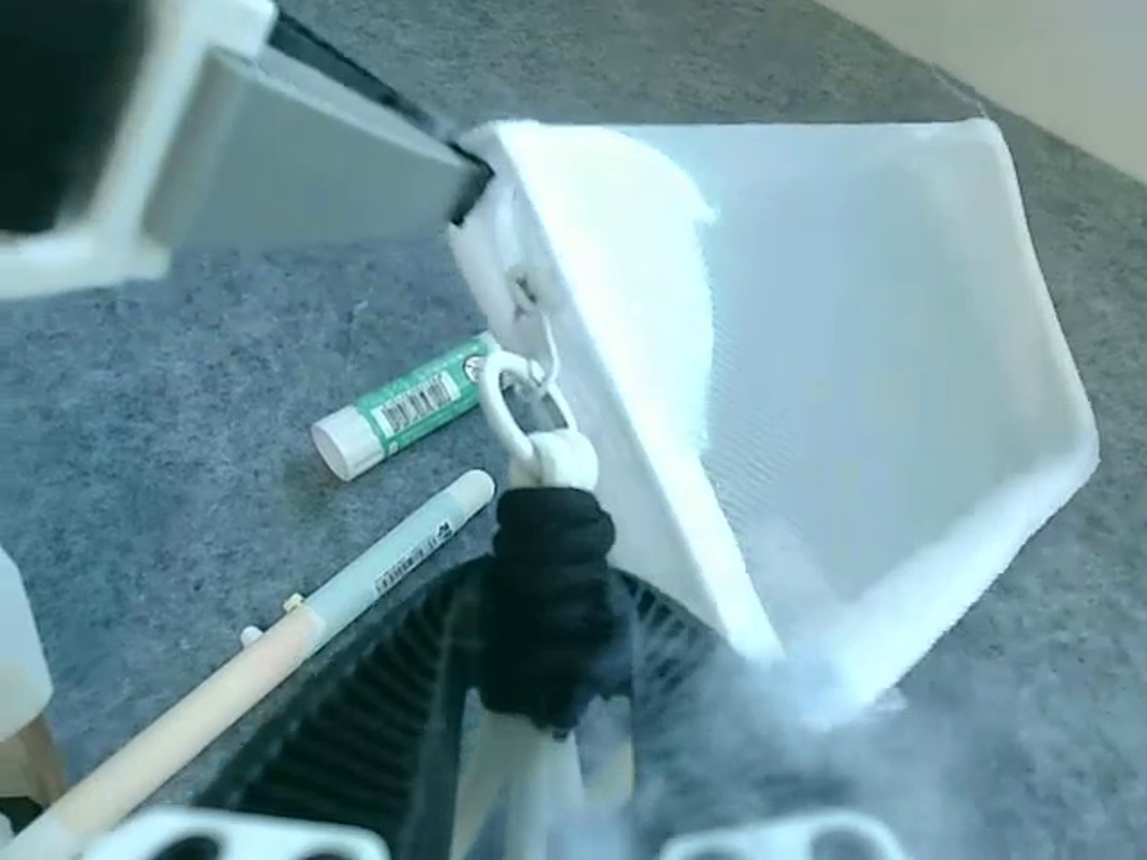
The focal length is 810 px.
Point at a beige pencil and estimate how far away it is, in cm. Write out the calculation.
Location: (160, 735)
Edge pixels: (238, 650), (271, 688)
Size in pixels = √((271 - 238)² + (688 - 650)²) = 50 px
Physical size ≈ 1.2 cm
Distance from the camera = focal length · physical size / size in pixels = 810 · 1.2 / 50 = 19.4 cm
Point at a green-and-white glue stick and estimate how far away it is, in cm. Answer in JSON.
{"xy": [414, 409], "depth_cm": 25.6}
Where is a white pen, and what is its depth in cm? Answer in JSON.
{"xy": [386, 554], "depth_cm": 22.7}
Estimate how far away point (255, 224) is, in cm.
11.5
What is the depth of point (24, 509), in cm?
22.9
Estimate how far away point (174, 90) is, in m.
0.10
